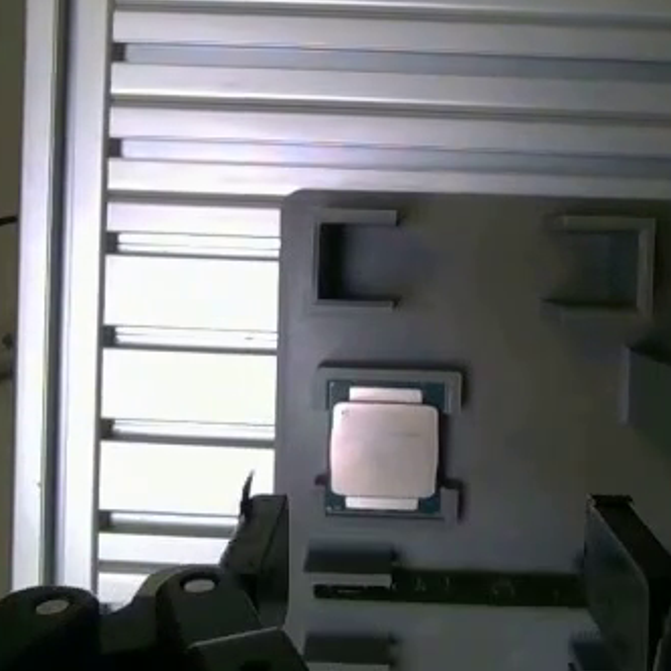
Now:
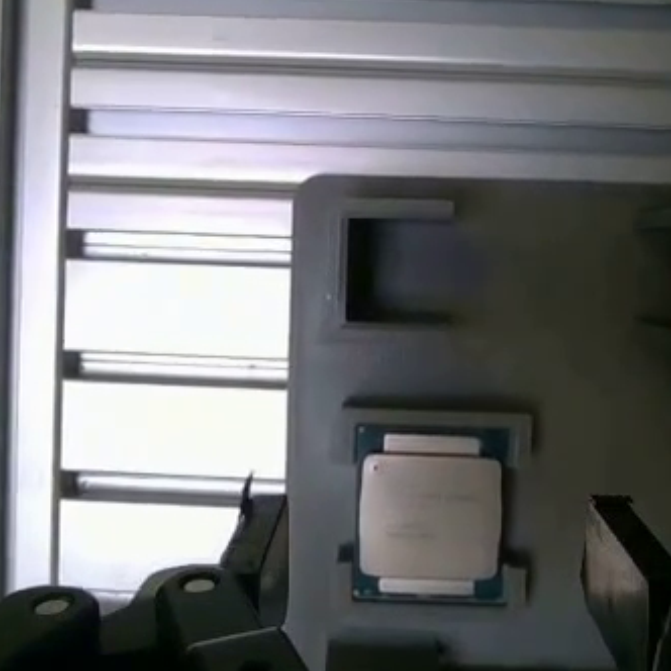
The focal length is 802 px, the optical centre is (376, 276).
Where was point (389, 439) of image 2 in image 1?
[353, 391]
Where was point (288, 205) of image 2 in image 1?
[276, 212]
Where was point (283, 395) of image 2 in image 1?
[274, 359]
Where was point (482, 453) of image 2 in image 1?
[423, 402]
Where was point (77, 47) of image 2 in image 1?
[114, 90]
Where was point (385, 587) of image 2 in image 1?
[350, 503]
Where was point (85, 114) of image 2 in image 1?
[120, 142]
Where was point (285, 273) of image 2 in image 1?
[275, 265]
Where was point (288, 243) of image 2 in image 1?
[277, 242]
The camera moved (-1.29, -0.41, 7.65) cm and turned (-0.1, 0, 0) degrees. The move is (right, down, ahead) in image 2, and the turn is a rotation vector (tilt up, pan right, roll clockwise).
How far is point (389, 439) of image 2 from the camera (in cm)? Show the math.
In image 1: (353, 391)
Lens distortion: small
Without the rotation = (353, 391) rotated by (0.1, 0, 0) degrees = (353, 390)
Parallax in y = 390 - 439 = -49 px
Pixels from centre = 390 - 276 = 114 px
Depth = (focal length × move down - pixels from centre × move ahead) / parallax = (802 × (-0.41) - 114 × 7.65) / (-49) = (-328.82 - 872.1) / (-49) = -1200.92 / (-49) = 24.5 cm
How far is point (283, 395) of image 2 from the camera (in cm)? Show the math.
In image 1: (274, 359)
Lens distortion: small
Without the rotation = (274, 359) rotated by (0.1, 0, 0) degrees = (274, 358)
Parallax in y = 358 - 395 = -37 px
Pixels from centre = 358 - 276 = 82 px
Depth = (focal length × move down - pixels from centre × move ahead) / parallax = (802 × (-0.41) - 82 × 7.65) / (-37) = (-328.82 - 627.3) / (-37) = -956.12 / (-37) = 25.8 cm
